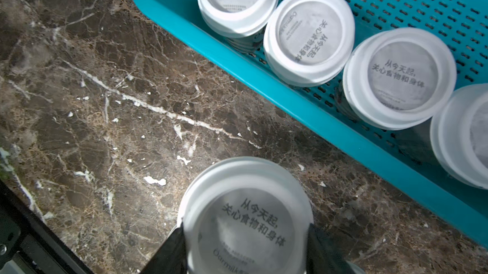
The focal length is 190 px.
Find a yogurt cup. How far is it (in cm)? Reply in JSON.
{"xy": [309, 28], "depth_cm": 15.8}
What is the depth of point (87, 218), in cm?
24.8
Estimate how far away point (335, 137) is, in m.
0.117
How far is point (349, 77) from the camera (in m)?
0.149
